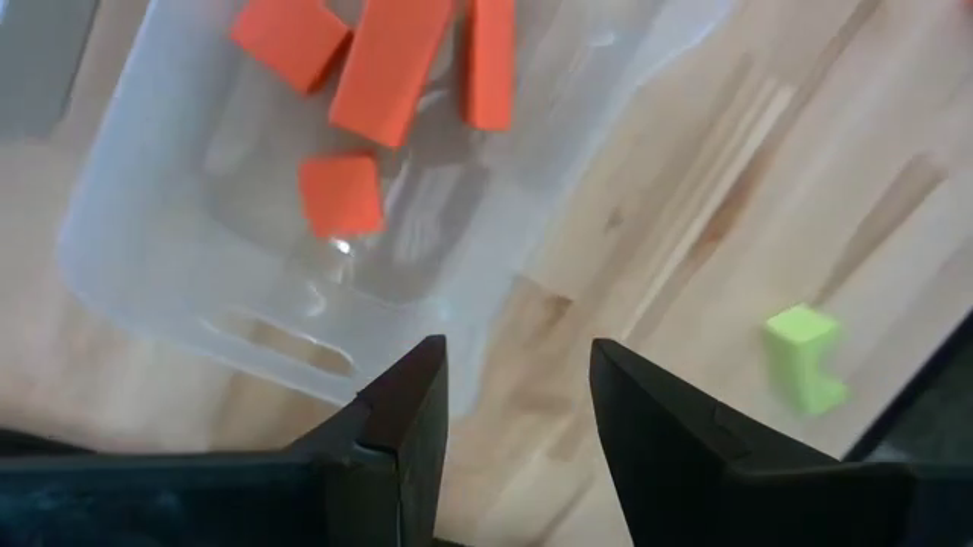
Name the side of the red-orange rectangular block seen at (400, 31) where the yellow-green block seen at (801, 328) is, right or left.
right
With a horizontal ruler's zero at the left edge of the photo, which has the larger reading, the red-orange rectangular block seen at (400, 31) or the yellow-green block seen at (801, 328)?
the yellow-green block
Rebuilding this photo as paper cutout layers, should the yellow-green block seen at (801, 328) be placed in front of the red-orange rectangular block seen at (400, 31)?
no
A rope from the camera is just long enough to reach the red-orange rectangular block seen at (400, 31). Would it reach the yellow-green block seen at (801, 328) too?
no
